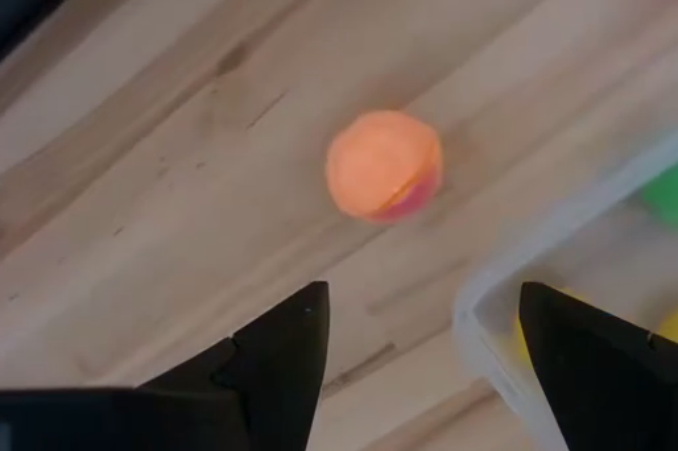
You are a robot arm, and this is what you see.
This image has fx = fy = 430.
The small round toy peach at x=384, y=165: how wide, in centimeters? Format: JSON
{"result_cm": 5.4}
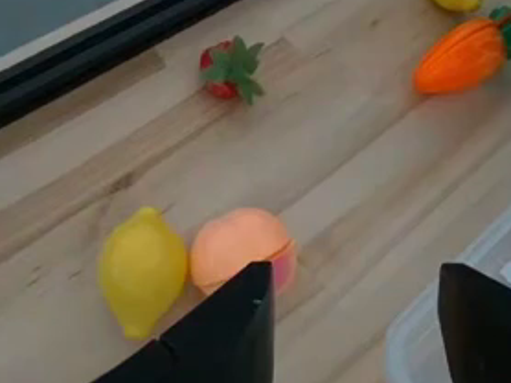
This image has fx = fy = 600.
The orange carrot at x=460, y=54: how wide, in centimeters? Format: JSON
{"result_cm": 3.9}
